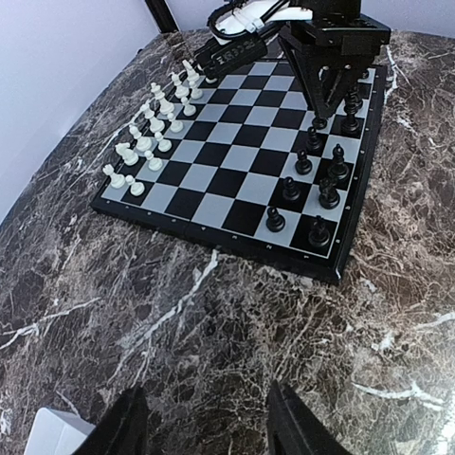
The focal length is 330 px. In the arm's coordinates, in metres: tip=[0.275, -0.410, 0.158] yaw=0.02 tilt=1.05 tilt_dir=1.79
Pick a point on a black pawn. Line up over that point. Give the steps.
Black pawn: at (303, 166)
Going straight down, the gripper lands at: (274, 410)
Offset right in the picture: about 0.054 m
Offset up in the picture: about 0.192 m
Picture right, in the arm's axes = (cos(yaw), sin(yaw)) = (cos(0.02), sin(0.02)) = (1.000, 0.020)
Picture up, in the arm's axes = (-sin(yaw), cos(yaw)) = (-0.020, 1.000)
Move = offset right * picture right + offset up * picture up = 0.054 * (1.000, 0.020) + 0.192 * (-0.020, 1.000) = (0.050, 0.193) m
New position = tip + move = (0.275, -0.410) + (0.050, 0.193) = (0.325, -0.217) m
Distance to move = sqrt(0.050^2 + 0.193^2) = 0.199 m
Lined up already (within 0.02 m)? 0.199 >= 0.02, so no
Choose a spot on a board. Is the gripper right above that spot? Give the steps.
Board: at (227, 165)
Going straight down, the gripper lands at: (274, 410)
Offset right in the picture: about -0.017 m
Offset up in the picture: about 0.222 m
Picture right, in the arm's axes = (cos(yaw), sin(yaw)) = (cos(0.02), sin(0.02)) = (1.000, 0.020)
Picture up, in the arm's axes = (-sin(yaw), cos(yaw)) = (-0.020, 1.000)
Move = offset right * picture right + offset up * picture up = -0.017 * (1.000, 0.020) + 0.222 * (-0.020, 1.000) = (-0.021, 0.222) m
New position = tip + move = (0.275, -0.410) + (-0.021, 0.222) = (0.254, -0.188) m
Distance to move = sqrt((-0.021)^2 + 0.222^2) = 0.223 m
Lined up (within 0.02 m)? 0.223 >= 0.02, so no
